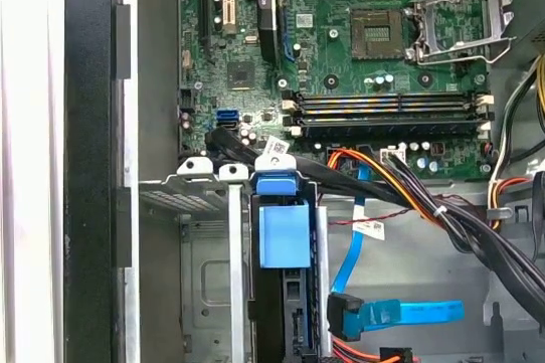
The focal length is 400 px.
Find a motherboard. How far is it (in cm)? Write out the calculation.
Location: (304, 61)
Endpoints: (180, 78), (487, 78)
Size in the image = 487 - 180 = 307 px
Real size ≈ 24.9 cm
Distance = focal length × real size / size in the image = 400 × 24.9 / 307 = 32.4 cm
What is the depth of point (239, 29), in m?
0.326
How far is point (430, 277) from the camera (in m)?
0.332
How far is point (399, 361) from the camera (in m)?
0.181
